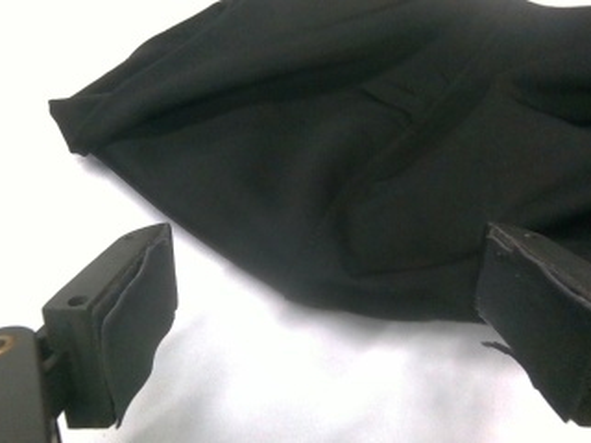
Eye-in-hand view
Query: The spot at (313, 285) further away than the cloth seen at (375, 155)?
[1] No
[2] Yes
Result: 1
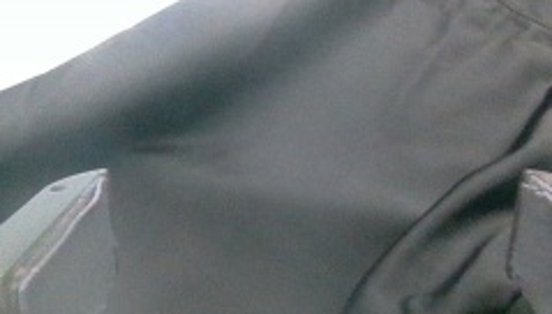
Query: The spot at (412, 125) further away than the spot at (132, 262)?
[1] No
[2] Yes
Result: 2
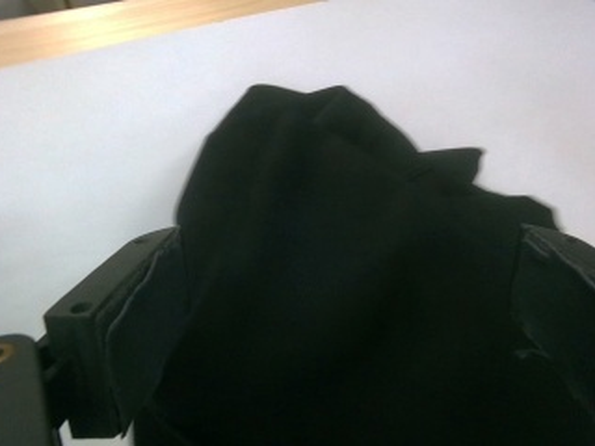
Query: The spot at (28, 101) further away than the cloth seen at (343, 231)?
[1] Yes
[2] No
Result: 1
